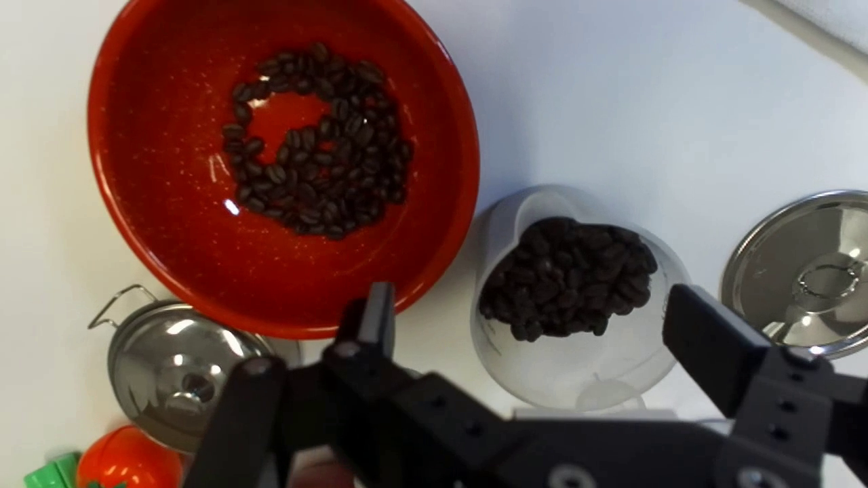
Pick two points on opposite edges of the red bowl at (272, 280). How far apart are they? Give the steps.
True size ≈ 15.7 cm
Edge pixels: (93, 169), (478, 169)
Apparent size = 478 - 93 = 385 px
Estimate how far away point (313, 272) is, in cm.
25.7
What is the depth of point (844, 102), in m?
0.232
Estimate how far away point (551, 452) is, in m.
0.077
